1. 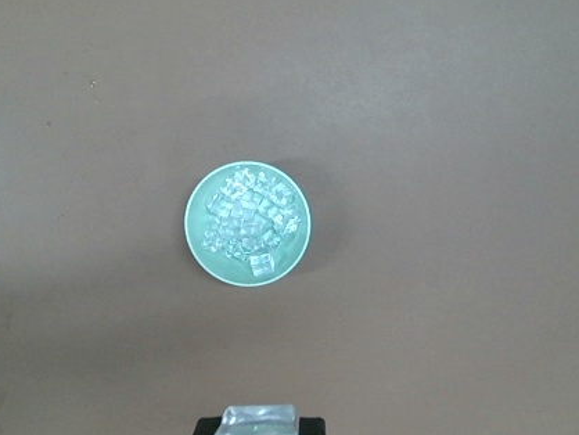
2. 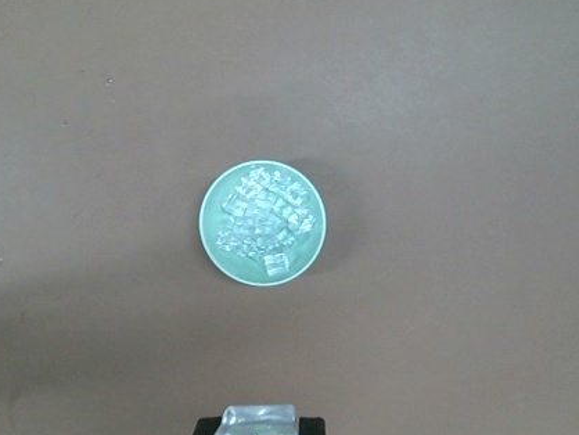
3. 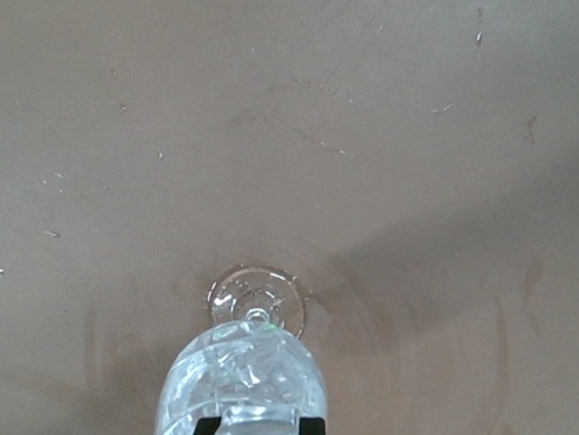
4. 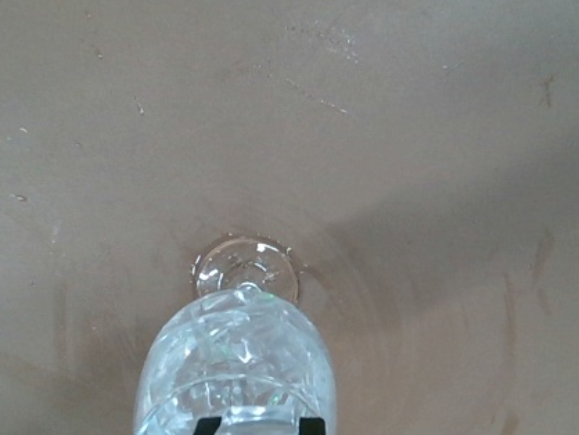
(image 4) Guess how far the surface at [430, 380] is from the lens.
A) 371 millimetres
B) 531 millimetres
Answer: A) 371 millimetres
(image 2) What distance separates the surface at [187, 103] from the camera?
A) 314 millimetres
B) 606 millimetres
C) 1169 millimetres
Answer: B) 606 millimetres
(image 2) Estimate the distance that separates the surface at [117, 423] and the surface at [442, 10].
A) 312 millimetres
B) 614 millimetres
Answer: B) 614 millimetres
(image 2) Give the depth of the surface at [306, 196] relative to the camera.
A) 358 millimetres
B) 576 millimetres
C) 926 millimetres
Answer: B) 576 millimetres
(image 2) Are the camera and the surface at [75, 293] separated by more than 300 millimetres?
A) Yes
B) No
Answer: A) Yes
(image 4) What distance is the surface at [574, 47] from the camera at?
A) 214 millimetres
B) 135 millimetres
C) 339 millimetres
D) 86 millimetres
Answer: C) 339 millimetres
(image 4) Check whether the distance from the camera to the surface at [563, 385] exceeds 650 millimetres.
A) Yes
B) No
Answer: B) No
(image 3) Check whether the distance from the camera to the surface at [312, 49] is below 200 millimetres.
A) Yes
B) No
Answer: B) No
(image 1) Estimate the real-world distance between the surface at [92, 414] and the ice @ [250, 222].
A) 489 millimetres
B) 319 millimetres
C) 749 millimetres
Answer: B) 319 millimetres
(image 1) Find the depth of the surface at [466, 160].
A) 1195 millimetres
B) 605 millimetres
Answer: B) 605 millimetres
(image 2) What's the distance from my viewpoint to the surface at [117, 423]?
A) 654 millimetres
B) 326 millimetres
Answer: A) 654 millimetres
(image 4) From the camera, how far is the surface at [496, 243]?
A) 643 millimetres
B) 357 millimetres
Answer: B) 357 millimetres
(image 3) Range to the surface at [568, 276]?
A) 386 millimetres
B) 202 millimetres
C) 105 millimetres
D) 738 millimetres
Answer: A) 386 millimetres
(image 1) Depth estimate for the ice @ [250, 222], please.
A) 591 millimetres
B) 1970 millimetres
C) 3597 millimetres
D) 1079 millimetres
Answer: A) 591 millimetres
